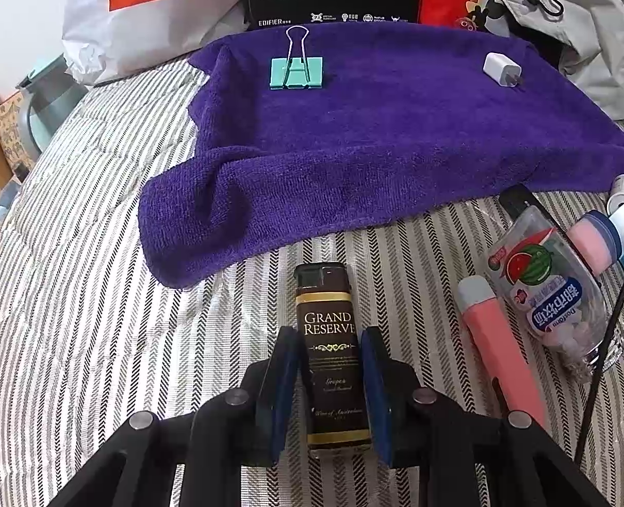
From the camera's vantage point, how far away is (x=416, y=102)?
0.703ft

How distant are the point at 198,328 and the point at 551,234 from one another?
0.16 meters

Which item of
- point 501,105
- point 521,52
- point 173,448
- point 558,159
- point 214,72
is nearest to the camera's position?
point 173,448

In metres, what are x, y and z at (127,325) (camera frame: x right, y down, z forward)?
(-0.091, 0.035, 0.134)

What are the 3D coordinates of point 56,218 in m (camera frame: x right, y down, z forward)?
(-0.193, -0.026, 0.180)

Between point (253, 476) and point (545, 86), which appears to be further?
point (545, 86)

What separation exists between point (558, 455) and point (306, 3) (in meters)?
0.43

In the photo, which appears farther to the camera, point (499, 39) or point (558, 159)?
point (499, 39)

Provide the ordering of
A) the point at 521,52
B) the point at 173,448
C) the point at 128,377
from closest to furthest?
the point at 173,448 < the point at 128,377 < the point at 521,52

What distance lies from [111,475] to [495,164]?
19.6 centimetres

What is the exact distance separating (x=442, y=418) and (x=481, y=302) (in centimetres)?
7.1

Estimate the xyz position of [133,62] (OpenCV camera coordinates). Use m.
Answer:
(-0.214, -0.224, 0.280)

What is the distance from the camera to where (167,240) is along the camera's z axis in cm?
12.3

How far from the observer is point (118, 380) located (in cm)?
11.8

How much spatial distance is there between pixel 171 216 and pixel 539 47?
0.46 metres

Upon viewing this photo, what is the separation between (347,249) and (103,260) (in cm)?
13.8

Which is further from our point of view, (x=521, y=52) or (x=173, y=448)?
(x=521, y=52)

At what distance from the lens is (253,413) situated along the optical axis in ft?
0.24

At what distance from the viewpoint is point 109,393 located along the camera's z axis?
11.4 cm

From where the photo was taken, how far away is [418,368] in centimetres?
11.7

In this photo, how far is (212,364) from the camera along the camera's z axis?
0.12 meters

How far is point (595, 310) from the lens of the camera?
91mm

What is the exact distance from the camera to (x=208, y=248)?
0.14m
